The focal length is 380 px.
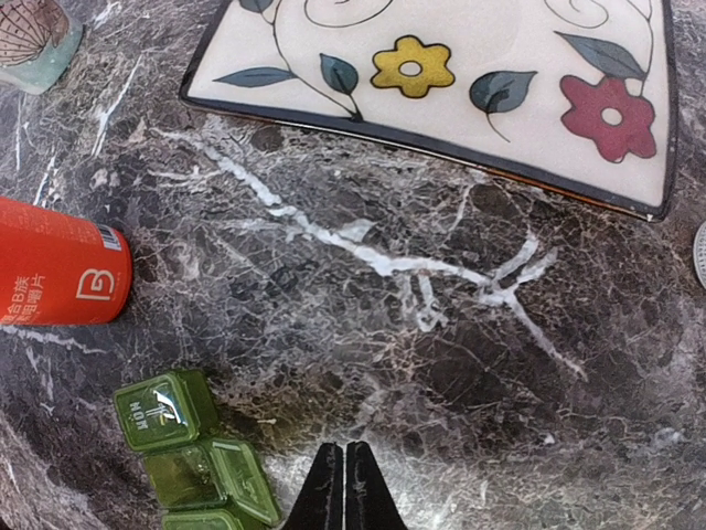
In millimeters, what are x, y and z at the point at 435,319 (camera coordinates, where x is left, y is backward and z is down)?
(-33, -133, 19)

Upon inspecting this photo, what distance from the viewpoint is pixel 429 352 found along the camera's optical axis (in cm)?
13.2

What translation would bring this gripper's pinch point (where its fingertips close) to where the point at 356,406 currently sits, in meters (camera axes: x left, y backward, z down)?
(-0.005, -0.042, 0.001)

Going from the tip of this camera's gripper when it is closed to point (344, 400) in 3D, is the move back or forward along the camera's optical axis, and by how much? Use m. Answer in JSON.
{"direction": "forward", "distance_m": 0.043}

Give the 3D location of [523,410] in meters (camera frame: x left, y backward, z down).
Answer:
(-0.066, -0.120, 0.053)

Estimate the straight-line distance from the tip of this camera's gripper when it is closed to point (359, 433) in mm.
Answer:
43

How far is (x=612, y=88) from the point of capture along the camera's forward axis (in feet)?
0.36

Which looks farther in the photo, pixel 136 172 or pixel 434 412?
pixel 136 172

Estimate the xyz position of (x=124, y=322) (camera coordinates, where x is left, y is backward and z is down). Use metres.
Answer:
(0.110, -0.167, 0.029)

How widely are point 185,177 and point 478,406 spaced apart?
161 millimetres

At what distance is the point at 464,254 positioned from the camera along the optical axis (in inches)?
5.21

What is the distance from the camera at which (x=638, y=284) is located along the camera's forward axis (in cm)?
11.4

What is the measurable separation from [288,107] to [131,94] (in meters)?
0.12

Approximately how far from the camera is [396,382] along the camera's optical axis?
0.437 feet

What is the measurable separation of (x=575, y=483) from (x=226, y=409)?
14.6 cm

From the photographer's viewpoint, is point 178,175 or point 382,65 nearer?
point 382,65

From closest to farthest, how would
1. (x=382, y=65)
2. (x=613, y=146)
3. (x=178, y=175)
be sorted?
(x=613, y=146) < (x=382, y=65) < (x=178, y=175)

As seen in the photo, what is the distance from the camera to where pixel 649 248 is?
0.373 feet

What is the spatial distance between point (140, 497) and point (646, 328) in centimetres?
24.9

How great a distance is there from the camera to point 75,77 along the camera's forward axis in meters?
0.21

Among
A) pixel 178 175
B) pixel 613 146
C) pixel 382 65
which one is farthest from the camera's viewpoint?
pixel 178 175

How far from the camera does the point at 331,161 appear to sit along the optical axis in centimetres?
14.9

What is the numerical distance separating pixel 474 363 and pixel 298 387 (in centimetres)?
6.7

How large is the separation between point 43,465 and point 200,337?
0.597 feet

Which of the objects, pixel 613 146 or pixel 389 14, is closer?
pixel 613 146

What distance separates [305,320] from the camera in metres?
0.14

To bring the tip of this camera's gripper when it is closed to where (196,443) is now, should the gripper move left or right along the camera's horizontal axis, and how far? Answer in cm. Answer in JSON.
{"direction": "left", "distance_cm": 5.7}
